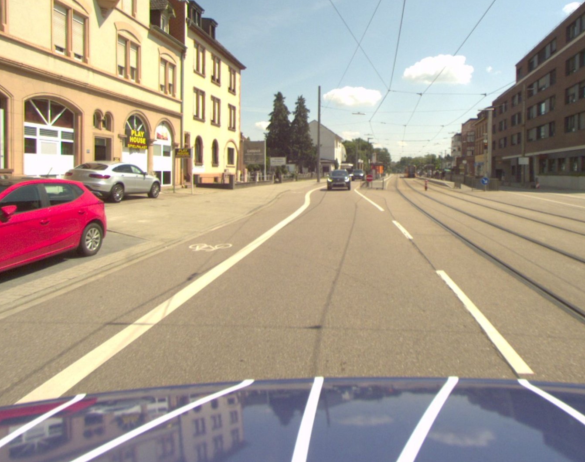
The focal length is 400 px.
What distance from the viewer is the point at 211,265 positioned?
750 cm

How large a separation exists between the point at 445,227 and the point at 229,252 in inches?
240

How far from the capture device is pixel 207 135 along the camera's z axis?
30.1 metres

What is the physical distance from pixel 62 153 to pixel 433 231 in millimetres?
15558

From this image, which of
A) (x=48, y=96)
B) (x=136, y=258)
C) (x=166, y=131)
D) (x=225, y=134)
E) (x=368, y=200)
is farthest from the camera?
(x=225, y=134)

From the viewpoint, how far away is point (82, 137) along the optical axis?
17.5 meters

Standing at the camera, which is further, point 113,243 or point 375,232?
point 375,232

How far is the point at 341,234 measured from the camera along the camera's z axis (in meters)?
9.97

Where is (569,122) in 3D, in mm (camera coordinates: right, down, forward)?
(28363, -11015, 37650)

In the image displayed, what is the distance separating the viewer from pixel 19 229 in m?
6.01

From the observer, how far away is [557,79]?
39.3 meters

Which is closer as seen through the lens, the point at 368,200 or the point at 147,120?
the point at 368,200

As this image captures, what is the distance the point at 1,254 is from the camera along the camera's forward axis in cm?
574

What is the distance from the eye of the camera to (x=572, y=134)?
36.5 meters

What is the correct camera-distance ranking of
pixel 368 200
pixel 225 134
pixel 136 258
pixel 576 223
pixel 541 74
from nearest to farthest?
pixel 136 258, pixel 576 223, pixel 368 200, pixel 225 134, pixel 541 74

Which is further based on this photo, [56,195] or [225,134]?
[225,134]

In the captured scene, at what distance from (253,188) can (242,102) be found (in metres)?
10.6

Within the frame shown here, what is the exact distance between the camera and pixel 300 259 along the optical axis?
305 inches

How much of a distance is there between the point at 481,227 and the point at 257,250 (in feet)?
21.1

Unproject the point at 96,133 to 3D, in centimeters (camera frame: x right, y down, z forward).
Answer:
(-881, -448, 1825)

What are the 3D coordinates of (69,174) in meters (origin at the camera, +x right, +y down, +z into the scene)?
(-8.10, -2.14, 15.02)

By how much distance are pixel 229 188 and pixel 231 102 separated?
10892mm

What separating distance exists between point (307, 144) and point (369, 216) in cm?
6165
